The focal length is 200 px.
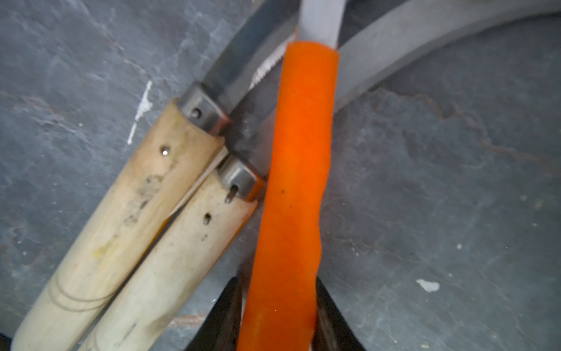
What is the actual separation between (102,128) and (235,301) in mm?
84

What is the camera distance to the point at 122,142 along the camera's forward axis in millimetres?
80

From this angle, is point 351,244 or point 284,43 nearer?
point 284,43

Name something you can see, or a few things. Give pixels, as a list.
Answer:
- orange-handled sickle (298, 152)

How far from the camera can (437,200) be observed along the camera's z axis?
0.08 m

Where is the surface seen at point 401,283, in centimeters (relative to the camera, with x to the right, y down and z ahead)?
(6.0, 4.8, 9.4)

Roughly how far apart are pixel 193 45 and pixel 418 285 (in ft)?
0.45

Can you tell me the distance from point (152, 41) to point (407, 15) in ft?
0.28

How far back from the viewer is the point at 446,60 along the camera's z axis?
68 millimetres

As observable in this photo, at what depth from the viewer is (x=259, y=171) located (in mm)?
72

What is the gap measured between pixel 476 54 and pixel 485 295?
0.10 m

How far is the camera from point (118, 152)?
8.2 cm

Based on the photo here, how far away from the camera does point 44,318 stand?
76mm

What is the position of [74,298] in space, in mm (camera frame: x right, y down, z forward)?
(-76, 43, 74)

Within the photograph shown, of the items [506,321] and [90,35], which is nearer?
[90,35]

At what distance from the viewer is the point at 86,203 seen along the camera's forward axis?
89 millimetres

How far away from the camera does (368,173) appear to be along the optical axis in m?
0.08
